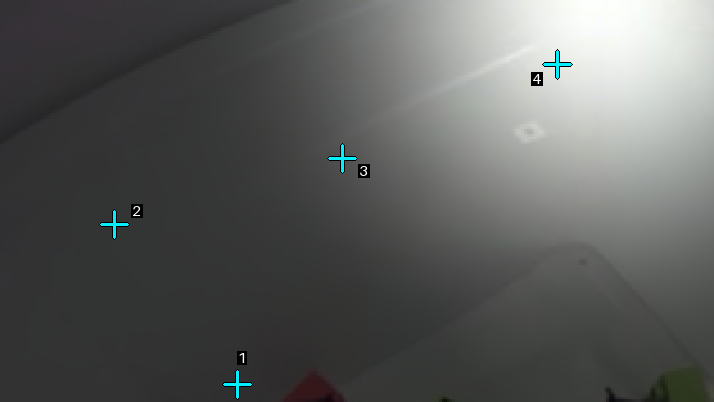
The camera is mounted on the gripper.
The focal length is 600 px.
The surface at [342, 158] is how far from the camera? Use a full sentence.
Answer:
The surface at [342, 158] lies at roughly 21.4 centimetres from the camera.
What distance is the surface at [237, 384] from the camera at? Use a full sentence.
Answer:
The distance between the lens and the surface at [237, 384] is 25.2 centimetres.
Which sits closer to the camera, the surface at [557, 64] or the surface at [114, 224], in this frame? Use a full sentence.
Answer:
Depth-wise, of the surface at [557, 64] and the surface at [114, 224], the nearer is the surface at [114, 224].
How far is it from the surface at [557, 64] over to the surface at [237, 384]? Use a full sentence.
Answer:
Between the surface at [557, 64] and the surface at [237, 384], the distance is 19.3 centimetres.
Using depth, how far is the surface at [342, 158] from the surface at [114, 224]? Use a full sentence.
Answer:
The straight-line distance between the surface at [342, 158] and the surface at [114, 224] is 8.3 centimetres.
